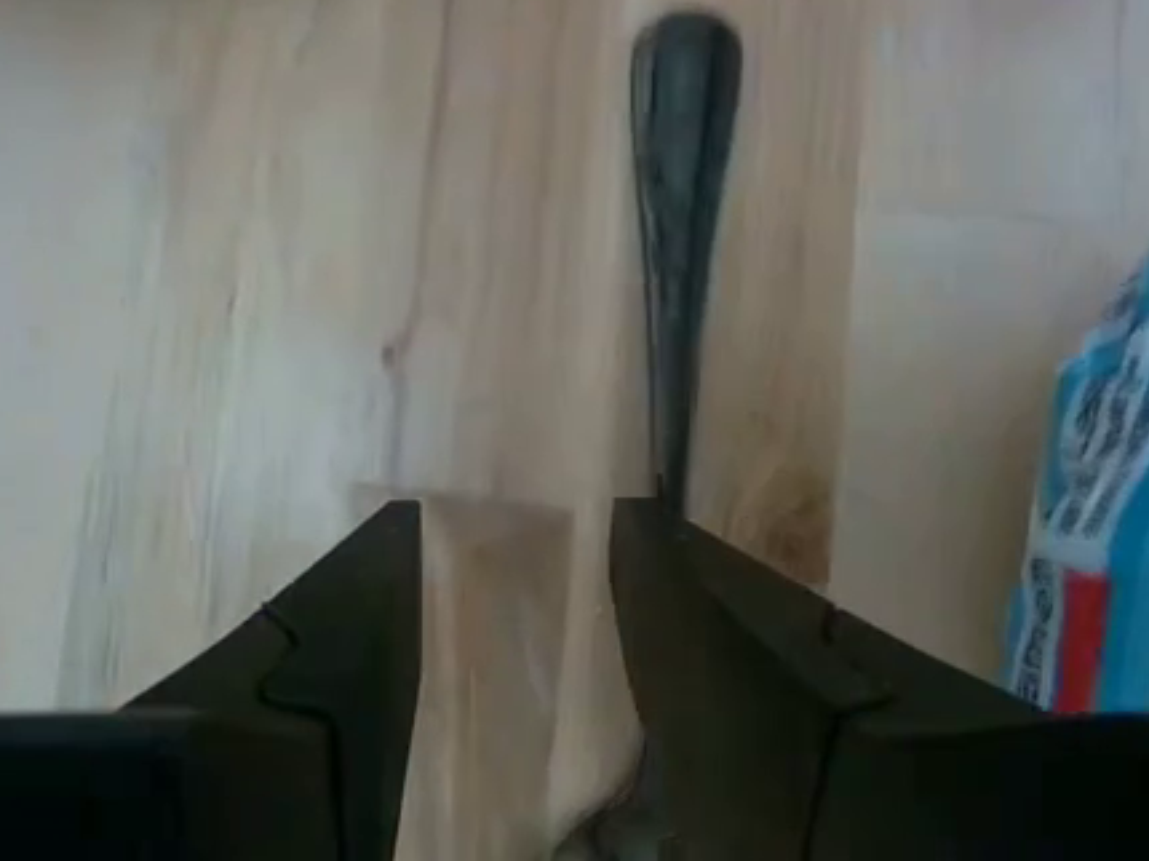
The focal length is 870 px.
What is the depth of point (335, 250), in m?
0.159
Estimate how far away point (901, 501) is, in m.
0.148
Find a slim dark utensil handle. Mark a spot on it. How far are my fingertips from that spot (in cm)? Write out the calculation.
Where the fingertips would meet: at (529, 540), depth ~ 11.0 cm
Slim dark utensil handle: at (690, 44), depth ~ 15.8 cm
Forward = object depth - fingertip depth = 15.8 - 11.0 = 4.8 cm
Right of the fingertips ~ 3.4 cm
Down from the fingertips ~ -8.2 cm
Total distance = sqrt(forward**2 + right**2 + down**2) = sqrt(4.8**2 + 3.4**2 + (-8.2)**2) = 10.1 cm
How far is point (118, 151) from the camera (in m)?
0.164
